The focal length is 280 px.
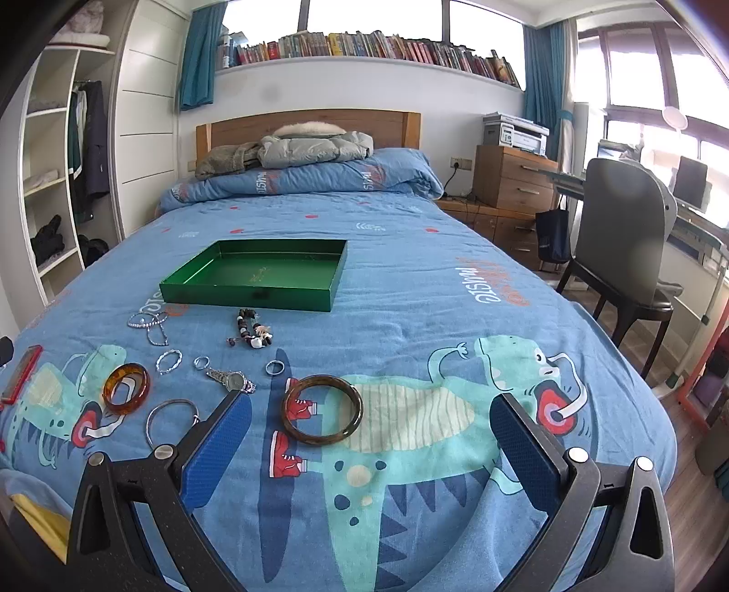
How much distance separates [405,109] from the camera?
60.50 inches

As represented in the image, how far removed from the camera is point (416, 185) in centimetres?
136.7

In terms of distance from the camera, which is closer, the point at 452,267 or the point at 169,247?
the point at 452,267

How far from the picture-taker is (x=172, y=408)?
0.225 meters

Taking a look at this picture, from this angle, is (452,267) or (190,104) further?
(190,104)

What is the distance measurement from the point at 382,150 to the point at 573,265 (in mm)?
1188

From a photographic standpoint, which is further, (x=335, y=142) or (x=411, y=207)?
(x=335, y=142)

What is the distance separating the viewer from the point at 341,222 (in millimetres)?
800

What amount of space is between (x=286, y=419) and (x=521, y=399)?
228 millimetres

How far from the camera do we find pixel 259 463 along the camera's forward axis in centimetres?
19.2

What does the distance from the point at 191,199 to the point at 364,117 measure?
117.4cm

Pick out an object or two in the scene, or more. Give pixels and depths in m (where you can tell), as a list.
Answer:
- beaded strand (255, 339)
- thin silver bangle (172, 421)
- dark bangle (322, 415)
- sparkly chain (149, 326)
- twisted silver ring (168, 361)
- green tray (255, 292): 0.365 m

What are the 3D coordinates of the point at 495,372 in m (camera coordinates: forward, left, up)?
(0.287, -0.138, -0.069)

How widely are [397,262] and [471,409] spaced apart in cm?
35.7

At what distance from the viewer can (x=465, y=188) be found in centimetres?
188.0

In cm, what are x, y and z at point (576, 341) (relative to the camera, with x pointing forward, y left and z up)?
(33.1, -30.0, -4.5)

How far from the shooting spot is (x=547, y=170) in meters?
1.439

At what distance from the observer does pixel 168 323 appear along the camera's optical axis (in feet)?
1.095
